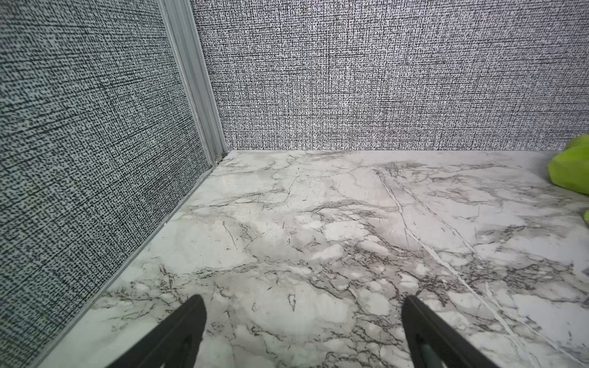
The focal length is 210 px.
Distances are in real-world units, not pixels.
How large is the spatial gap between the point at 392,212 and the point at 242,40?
44.2 cm

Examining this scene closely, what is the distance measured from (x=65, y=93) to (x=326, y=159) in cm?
39.5

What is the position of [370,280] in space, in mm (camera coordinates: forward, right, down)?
(220, 73, 92)

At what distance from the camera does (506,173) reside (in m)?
0.37

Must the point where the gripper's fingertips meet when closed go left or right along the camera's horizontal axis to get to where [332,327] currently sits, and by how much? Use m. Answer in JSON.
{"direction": "right", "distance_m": 0.029}

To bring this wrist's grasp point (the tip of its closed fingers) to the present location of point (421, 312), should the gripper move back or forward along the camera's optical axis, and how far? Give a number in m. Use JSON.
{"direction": "back", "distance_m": 0.021}

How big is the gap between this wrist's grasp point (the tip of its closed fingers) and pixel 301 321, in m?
0.12

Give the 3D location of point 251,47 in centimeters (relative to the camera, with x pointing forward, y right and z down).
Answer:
(44.4, -10.9, -28.5)

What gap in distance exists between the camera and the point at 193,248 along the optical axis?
26.6cm

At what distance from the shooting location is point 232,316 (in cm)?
19.8

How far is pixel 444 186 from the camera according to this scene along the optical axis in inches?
13.59

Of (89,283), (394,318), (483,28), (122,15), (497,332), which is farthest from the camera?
(483,28)

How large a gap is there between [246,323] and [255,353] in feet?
0.09

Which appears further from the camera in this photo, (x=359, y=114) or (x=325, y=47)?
(x=359, y=114)

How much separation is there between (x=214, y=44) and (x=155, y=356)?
21.09 inches

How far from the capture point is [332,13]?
400mm

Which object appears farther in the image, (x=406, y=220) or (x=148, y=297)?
(x=406, y=220)

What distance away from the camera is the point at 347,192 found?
34.6cm

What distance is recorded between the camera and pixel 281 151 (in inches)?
19.16

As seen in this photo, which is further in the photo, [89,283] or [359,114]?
[359,114]

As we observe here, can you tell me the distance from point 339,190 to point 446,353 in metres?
0.30

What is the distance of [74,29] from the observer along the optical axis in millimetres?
254

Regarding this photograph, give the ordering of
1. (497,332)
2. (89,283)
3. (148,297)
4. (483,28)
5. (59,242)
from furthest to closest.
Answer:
(483,28), (89,283), (59,242), (148,297), (497,332)

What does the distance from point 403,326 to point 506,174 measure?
44.3cm

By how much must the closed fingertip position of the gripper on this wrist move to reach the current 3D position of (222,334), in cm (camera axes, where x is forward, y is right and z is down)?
(9.2, -7.1, 7.3)

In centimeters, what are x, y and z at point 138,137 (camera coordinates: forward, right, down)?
(33.9, -27.1, -7.8)

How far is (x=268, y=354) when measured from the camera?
0.17m
